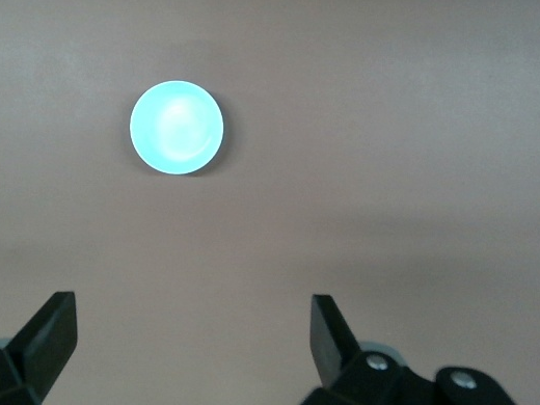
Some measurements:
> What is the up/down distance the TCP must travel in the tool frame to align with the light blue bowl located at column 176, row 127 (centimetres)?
up by 6
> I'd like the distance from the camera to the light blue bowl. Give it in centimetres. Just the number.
56
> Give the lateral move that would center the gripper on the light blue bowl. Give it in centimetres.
left by 5
